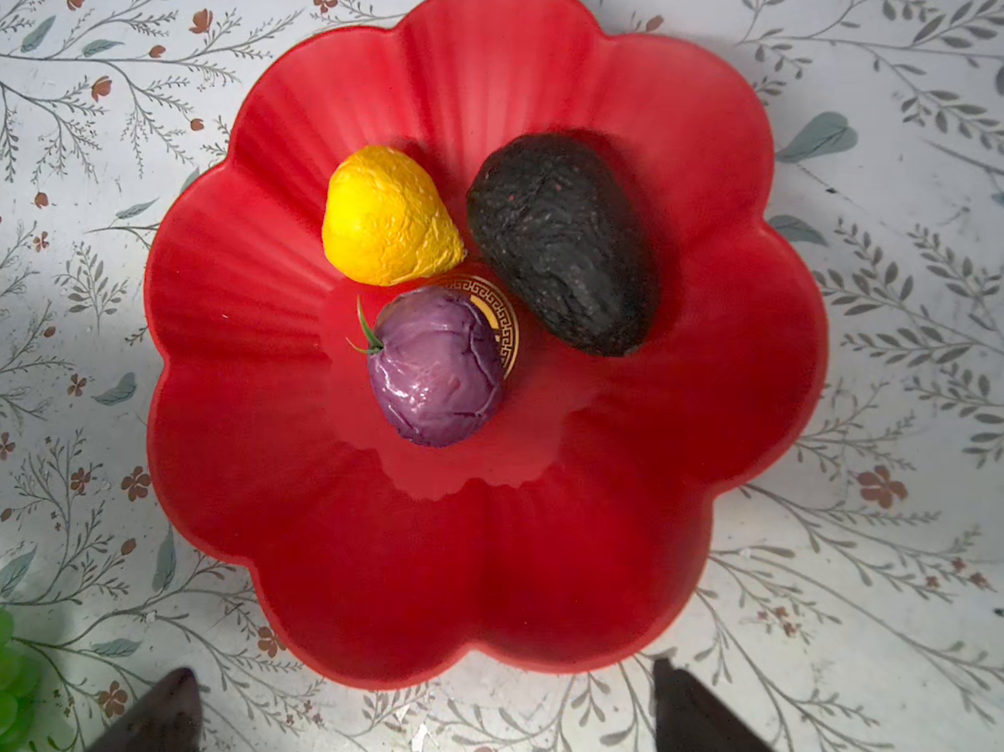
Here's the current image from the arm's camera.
Smaller in real life: the fruit bowl located at column 518, row 544 or the purple fruit located at column 434, row 350? purple fruit
Considering the location of the purple fruit located at column 434, row 350, what displacement along the camera's left/right, up/down and forward/back would the fruit bowl located at column 518, row 544 need to reach it? Answer in cm. 3.3 left / 6.9 up / 1.8 back
